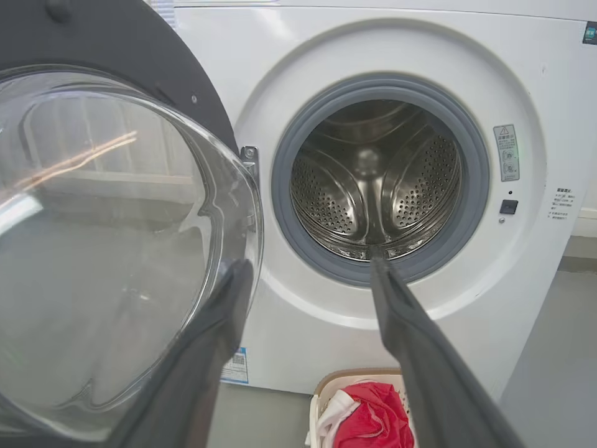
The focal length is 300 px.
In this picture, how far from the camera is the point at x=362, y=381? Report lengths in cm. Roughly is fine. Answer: Estimated at 56 centimetres.
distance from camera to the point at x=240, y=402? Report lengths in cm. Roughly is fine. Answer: It's roughly 67 centimetres from the lens.
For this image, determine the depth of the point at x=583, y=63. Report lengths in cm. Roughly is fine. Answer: Estimated at 37 centimetres.
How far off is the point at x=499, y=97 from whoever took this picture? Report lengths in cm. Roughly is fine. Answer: I'd estimate 41 centimetres.
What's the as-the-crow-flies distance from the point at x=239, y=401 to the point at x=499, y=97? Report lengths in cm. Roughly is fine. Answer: Roughly 76 centimetres.
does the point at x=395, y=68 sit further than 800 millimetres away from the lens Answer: No.
